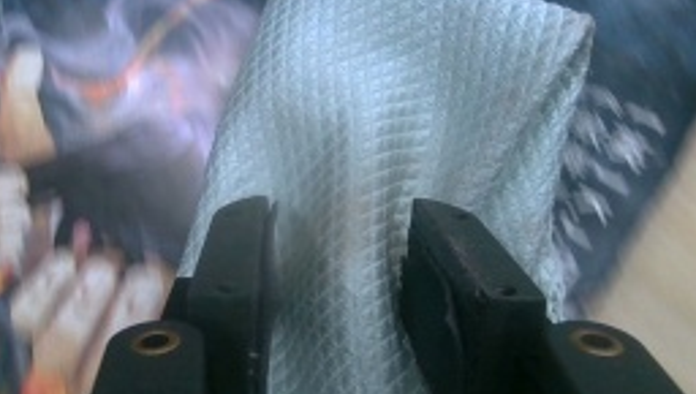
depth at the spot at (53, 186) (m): 0.11
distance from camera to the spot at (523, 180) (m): 0.10
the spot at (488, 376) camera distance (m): 0.07
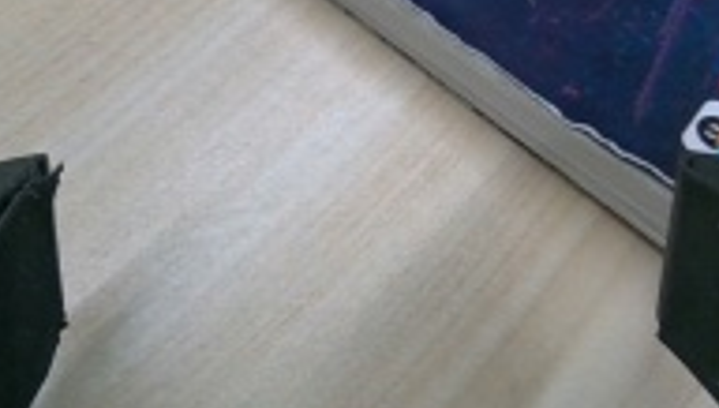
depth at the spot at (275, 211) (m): 0.12
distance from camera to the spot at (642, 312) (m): 0.13
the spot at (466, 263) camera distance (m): 0.13
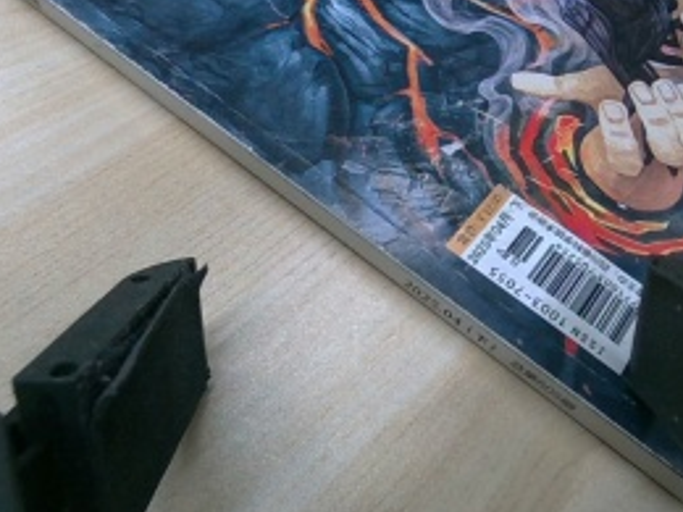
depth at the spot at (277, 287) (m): 0.11
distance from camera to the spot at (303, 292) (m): 0.11
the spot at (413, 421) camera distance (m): 0.10
